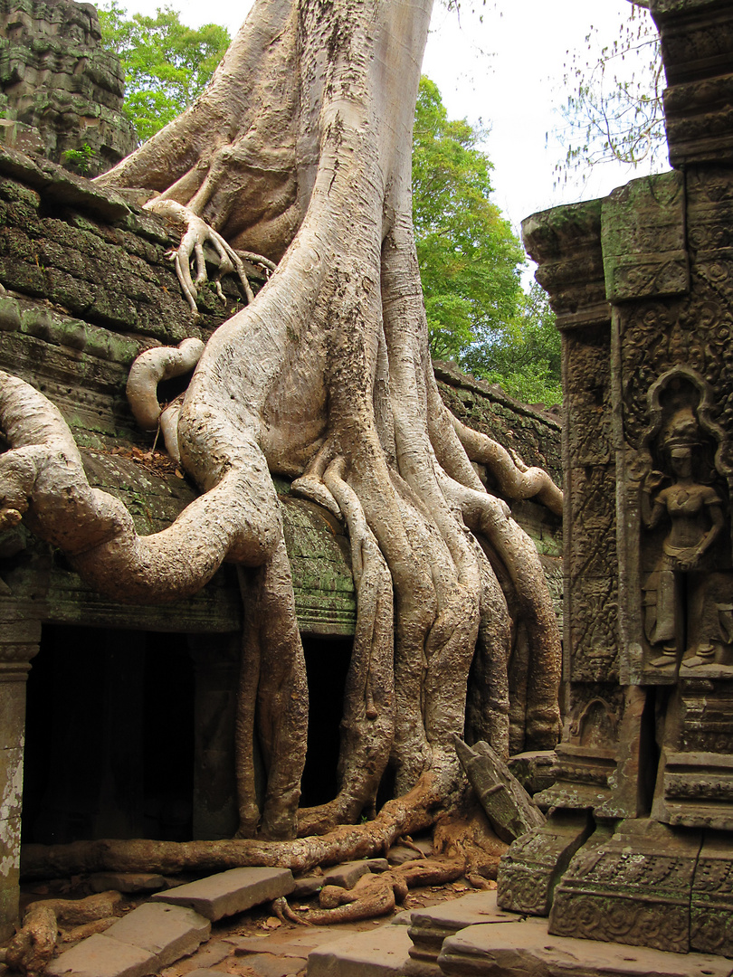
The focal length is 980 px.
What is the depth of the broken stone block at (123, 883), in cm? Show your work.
Opposite edges: (88, 881), (167, 883)
Actual size ~ 34.7 cm
Size in pixels = sqrt((167 - 88)**2 + (883 - 881)**2) = 79 px
Distance = focal length * actual size / size in pixels = 980 * 34.7 / 79 = 430.5 cm
